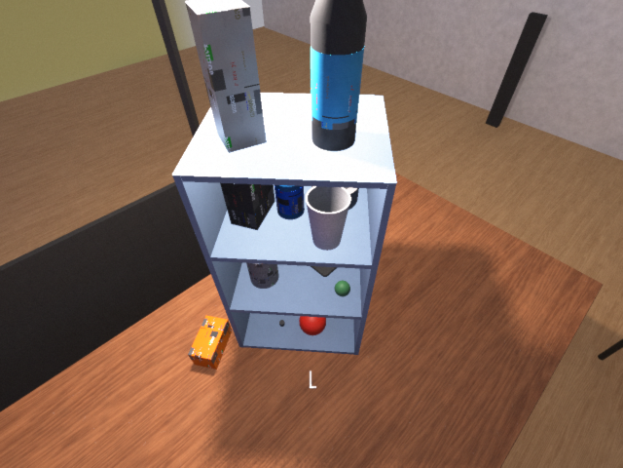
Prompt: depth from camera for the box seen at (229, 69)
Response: 471 mm.

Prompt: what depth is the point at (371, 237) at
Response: 677 mm.

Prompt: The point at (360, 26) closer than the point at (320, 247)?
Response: Yes.

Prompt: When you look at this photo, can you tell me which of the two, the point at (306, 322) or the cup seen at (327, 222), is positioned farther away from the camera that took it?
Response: The point at (306, 322).

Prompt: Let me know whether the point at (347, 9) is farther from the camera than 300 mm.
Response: Yes.

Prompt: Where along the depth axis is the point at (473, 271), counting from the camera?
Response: 1150 mm.

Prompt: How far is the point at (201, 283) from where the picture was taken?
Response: 1130 mm.

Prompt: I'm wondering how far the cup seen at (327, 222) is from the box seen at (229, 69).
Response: 289 mm.

